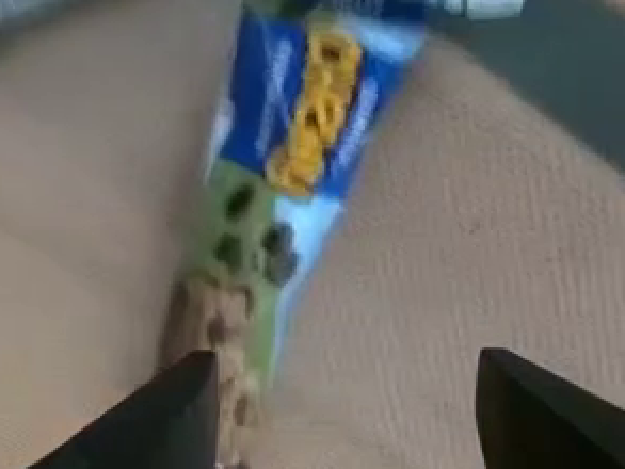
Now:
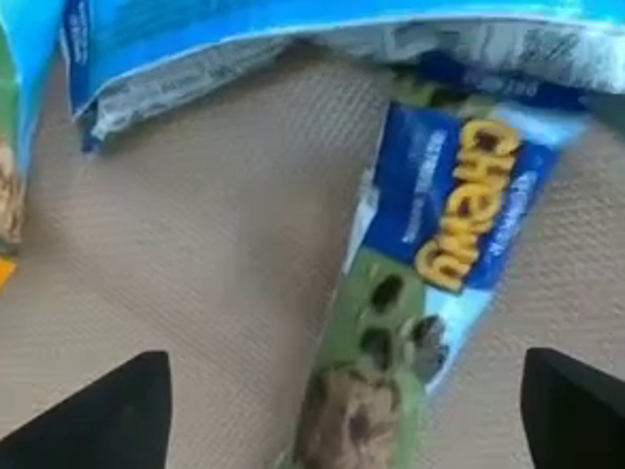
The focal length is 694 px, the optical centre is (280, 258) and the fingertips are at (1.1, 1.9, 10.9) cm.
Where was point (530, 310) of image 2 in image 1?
[378, 218]
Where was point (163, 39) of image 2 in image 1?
out of view
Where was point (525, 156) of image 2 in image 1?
[368, 67]
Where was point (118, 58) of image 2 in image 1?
out of view
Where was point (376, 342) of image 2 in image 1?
[231, 250]
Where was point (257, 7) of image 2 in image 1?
out of view
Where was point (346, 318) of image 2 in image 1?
[204, 227]
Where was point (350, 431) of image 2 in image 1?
[208, 334]
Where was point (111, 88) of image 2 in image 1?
out of view
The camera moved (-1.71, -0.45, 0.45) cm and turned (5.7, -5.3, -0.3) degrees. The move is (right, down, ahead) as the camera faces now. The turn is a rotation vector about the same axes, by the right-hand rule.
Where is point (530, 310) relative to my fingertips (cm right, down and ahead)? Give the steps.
Same point in image 1: (378, 218)
Lens distortion: small
With the camera's turn undone = (378, 218) rotated by (-5.7, 5.3, 0.3) degrees = (445, 288)
Disparity in x = 445 - 530 = -85 px
Pixels from centre = 445 - 280 = 165 px
Depth = (focal length * move right - pixels from centre * move ahead) / disparity = (694 * (-1.71) - 165 * 0.45) / (-85) = (-1186.74 - 74.25) / (-85) = -1260.99 / (-85) = 14.8 cm
Right of the camera = (x - centre x) * depth / focal length = (530 - 280) * 14.8 / 694 = 5.3 cm
Down from the camera = (y - centre y) * depth / focal length = (310 - 258) * 14.8 / 694 = 1.1 cm
Offset = (right, down, depth) - fingertips = (5.3, 1.1, 14.8) - (1.1, 1.9, 10.9) = (4.2, -0.8, 3.9) cm
Between the fingers? no
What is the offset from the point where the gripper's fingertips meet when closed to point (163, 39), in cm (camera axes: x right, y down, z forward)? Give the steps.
Same point in image 1: out of view, so can't triangulate
Depth by eye: about 13.8 cm
Right of the camera = (x - centre x) * depth / focal length = (163 - 280) * 13.8 / 694 = -2.3 cm
Down from the camera = (y - centre y) * depth / focal length = (39 - 258) * 13.8 / 694 = -4.4 cm
Offset = (right, down, depth) - fingertips = (-2.3, -4.4, 13.8) - (1.1, 1.9, 10.9) = (-3.4, -6.3, 2.9) cm
Between the fingers? no
